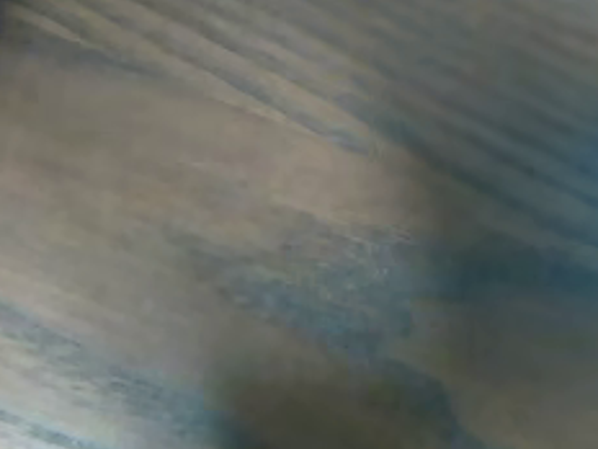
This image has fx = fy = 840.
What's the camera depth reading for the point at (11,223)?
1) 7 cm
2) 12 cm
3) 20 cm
3
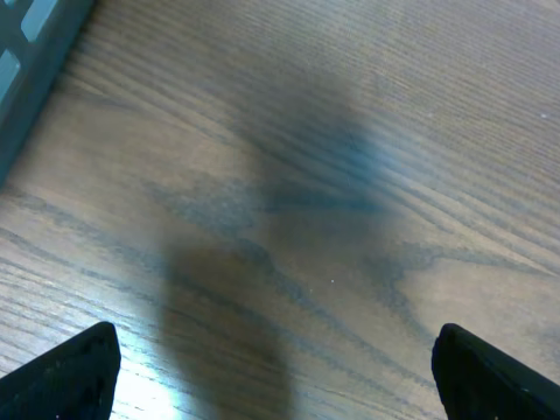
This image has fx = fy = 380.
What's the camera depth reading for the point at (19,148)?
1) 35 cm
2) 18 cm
2
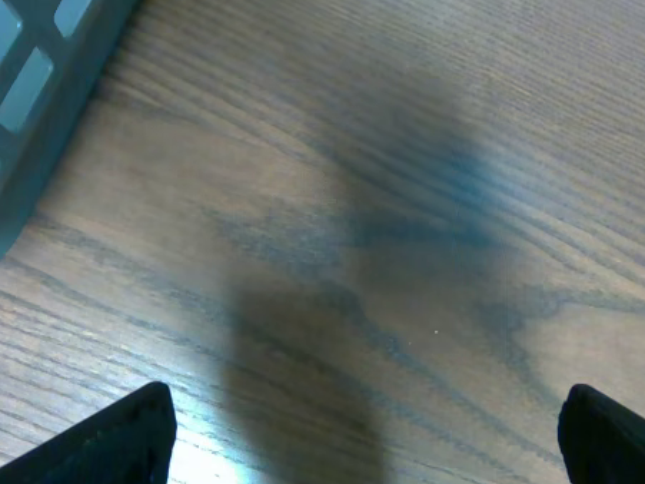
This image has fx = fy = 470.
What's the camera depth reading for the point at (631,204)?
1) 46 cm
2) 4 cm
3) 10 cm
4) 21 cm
4
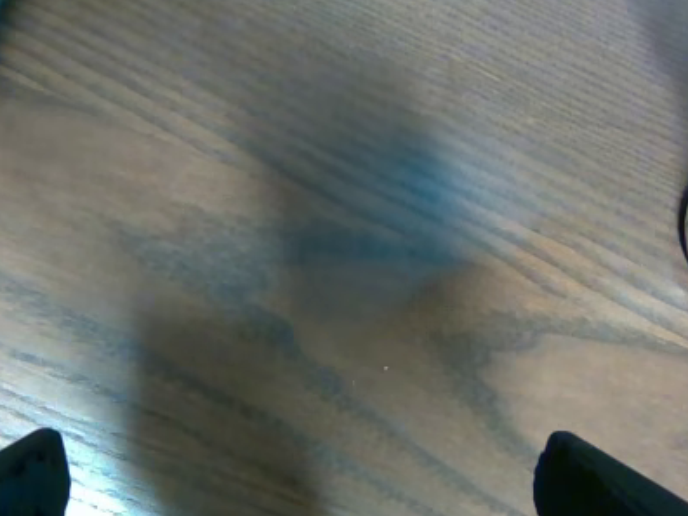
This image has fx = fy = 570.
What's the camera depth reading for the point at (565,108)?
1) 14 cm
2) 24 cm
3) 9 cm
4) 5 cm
2
